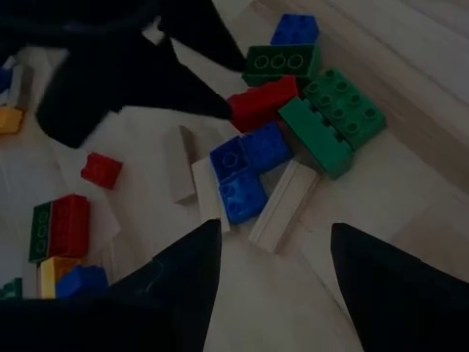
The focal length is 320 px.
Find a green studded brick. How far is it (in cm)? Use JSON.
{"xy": [355, 115], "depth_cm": 23.8}
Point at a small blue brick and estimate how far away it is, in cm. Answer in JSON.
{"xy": [298, 28], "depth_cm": 28.1}
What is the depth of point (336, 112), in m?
0.243
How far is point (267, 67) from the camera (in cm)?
28.2
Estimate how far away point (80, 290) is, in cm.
29.3
